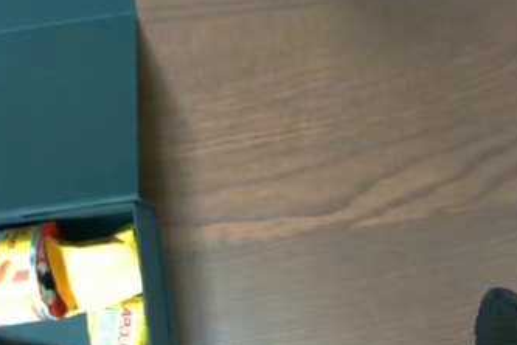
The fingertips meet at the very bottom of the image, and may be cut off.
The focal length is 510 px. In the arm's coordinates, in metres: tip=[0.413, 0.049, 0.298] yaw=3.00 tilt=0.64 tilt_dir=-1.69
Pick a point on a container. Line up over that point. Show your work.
Container: pixel (156, 319)
Going straight down, the gripper lands at: (235, 271)
Error right in the picture ≈ -0.054 m
Error up in the picture ≈ -0.031 m
Picture right, in the arm's axes = (cos(yaw), sin(yaw)) = (cos(3.00), sin(3.00)) = (-0.990, 0.141)
Picture up, in the arm's axes = (-sin(yaw), cos(yaw)) = (-0.141, -0.990)
Move = error right · picture right + error up · picture up = -0.054 · (-0.990, 0.141) + (-0.031) · (-0.141, -0.990) = (0.058, 0.023) m
Target = tip + move = (0.413, 0.049) + (0.058, 0.023) = (0.471, 0.072) m
Distance to move = √(0.058² + 0.023²) = 0.062 m
Lined up to begin with (within 0.02 m)? 0.062 ≥ 0.02, so no
